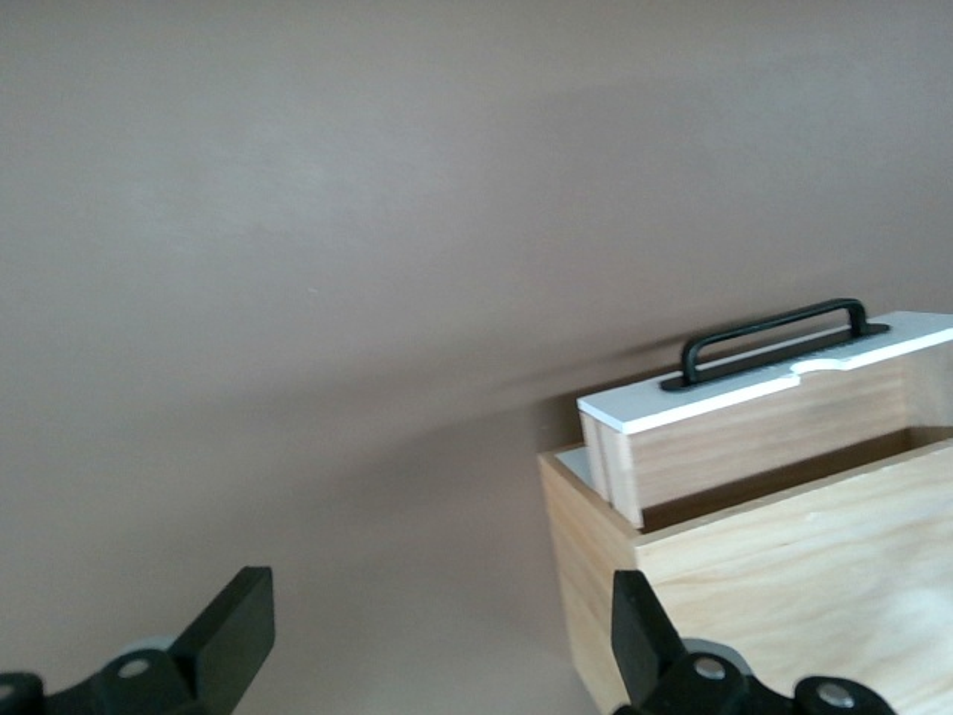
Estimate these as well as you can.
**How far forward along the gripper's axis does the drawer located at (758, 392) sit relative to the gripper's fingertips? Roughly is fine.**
0.25 m

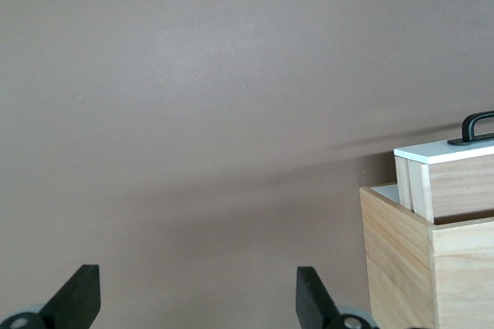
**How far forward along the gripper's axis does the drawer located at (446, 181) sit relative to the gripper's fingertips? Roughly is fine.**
0.28 m

